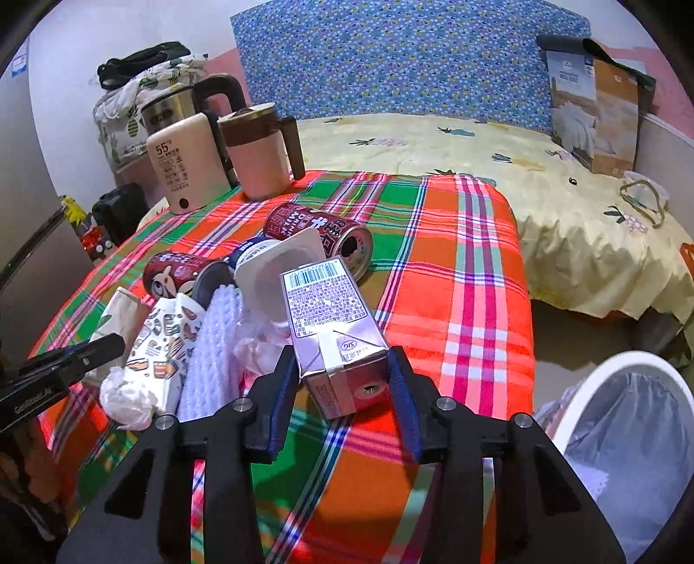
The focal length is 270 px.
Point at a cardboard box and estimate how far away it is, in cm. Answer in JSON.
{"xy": [341, 349], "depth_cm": 10.8}
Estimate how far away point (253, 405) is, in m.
0.08
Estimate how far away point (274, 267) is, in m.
0.16
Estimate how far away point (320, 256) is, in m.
0.18
